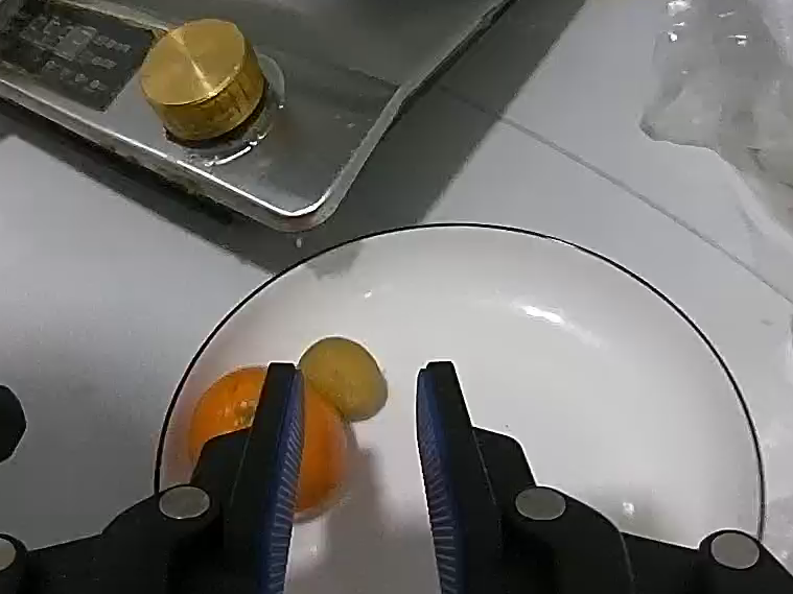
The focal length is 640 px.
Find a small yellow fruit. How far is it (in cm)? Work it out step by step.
Pixel: (335, 365)
Edges: (314, 343), (381, 408)
Span in pixels = sqrt((381 - 314)**2 + (408 - 343)**2) = 93 px
Real span ~ 3.0 cm
Depth = focal length * real span / span in pixels = 640 * 3.0 / 93 = 20.6 cm
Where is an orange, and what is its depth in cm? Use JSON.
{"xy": [225, 407], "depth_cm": 16.3}
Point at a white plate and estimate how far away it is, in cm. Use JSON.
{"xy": [626, 412], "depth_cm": 19.3}
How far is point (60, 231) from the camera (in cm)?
27.6
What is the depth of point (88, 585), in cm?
6.6
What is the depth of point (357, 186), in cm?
29.2
